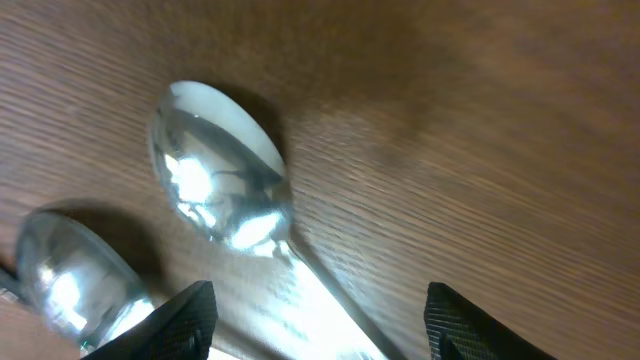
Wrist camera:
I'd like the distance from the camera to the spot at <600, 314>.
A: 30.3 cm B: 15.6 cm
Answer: B
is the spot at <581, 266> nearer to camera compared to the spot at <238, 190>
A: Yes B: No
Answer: B
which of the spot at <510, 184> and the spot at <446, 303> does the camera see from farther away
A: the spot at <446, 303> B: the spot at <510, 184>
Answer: B
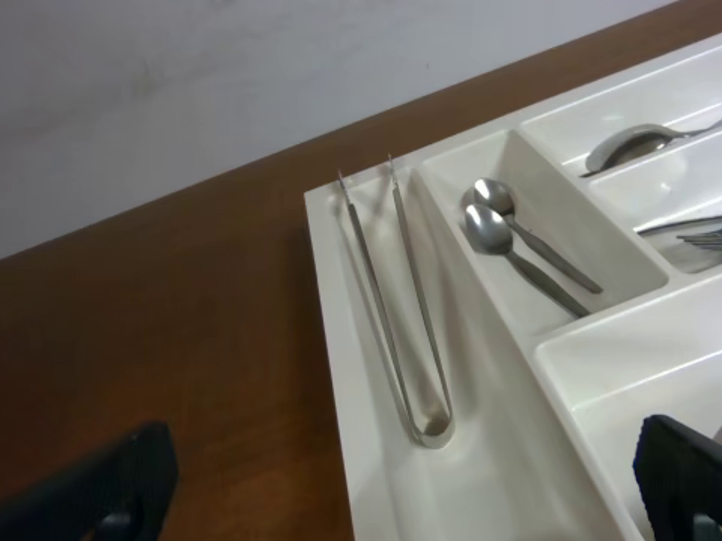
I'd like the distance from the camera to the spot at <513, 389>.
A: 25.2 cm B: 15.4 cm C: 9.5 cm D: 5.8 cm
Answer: A
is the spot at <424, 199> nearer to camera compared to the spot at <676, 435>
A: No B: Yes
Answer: A
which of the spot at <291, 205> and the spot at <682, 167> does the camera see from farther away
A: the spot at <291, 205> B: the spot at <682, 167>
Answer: A
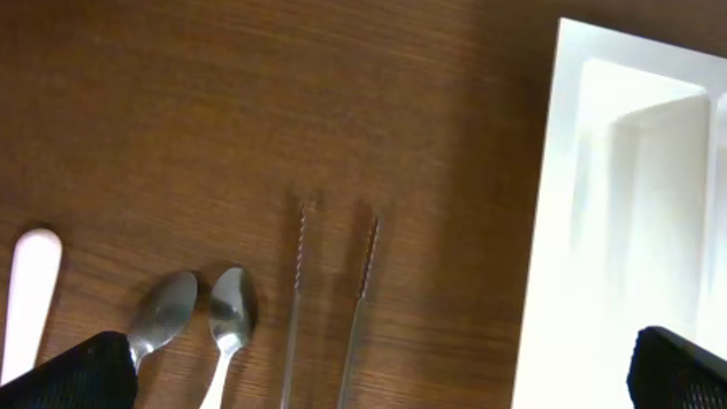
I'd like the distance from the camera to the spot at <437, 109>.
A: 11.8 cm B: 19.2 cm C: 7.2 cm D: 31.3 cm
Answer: D
